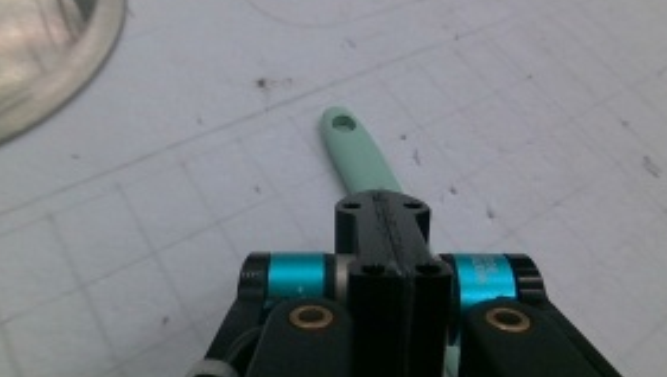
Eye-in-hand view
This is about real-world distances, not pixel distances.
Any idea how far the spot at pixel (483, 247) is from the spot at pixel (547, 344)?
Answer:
0.102 metres
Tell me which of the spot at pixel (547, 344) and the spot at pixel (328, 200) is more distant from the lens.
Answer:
the spot at pixel (328, 200)
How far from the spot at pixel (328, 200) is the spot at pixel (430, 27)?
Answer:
0.099 metres
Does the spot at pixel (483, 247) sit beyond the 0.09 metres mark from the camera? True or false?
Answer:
true
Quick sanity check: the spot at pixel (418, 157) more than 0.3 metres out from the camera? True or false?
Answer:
false
